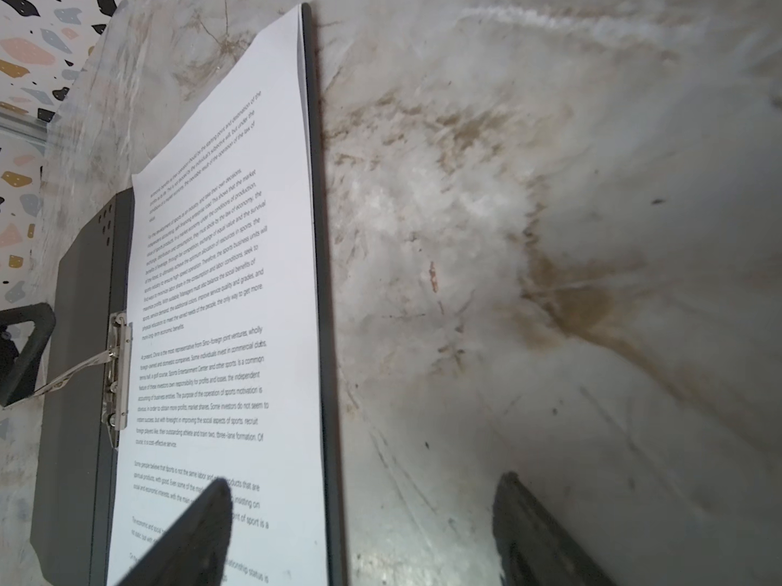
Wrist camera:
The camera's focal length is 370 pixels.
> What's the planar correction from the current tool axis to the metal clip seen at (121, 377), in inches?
You'd move 6.9in to the left and 3.5in down.
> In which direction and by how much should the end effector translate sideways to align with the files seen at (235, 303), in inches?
From here, 2.5in to the left.
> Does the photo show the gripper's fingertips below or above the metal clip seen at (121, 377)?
The gripper's fingertips appear below the metal clip seen at (121, 377) in the photo.
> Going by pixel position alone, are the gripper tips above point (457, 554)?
Yes.
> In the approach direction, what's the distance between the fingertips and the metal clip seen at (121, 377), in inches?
Still 6.0in.
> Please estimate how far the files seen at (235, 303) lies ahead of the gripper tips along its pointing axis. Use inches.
Approx. 4.1in.
